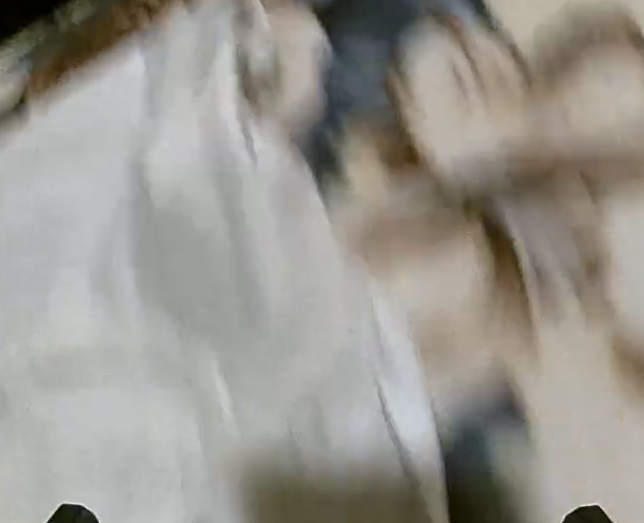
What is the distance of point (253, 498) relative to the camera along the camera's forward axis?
194 millimetres

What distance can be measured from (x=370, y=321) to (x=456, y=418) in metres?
0.046

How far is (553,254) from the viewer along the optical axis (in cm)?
19.4

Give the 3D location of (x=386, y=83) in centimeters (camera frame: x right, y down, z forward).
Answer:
(2.6, -7.4, 23.1)

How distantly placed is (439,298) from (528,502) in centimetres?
7.7

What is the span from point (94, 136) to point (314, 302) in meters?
0.144

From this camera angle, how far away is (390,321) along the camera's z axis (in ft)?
0.670

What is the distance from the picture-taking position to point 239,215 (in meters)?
0.227

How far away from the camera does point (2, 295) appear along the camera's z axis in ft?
0.869

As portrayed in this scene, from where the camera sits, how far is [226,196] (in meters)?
0.231

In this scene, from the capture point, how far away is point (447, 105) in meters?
0.221

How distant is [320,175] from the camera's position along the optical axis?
22.6 centimetres

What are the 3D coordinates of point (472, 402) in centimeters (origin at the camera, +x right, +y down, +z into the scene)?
(5.2, 4.7, 18.8)

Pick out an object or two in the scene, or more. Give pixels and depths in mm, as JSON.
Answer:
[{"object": "sheet", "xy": [609, 237], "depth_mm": 190}]

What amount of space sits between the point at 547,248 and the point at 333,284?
0.079 metres

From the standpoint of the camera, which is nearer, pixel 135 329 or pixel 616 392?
pixel 616 392

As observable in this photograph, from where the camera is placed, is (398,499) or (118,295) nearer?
(398,499)
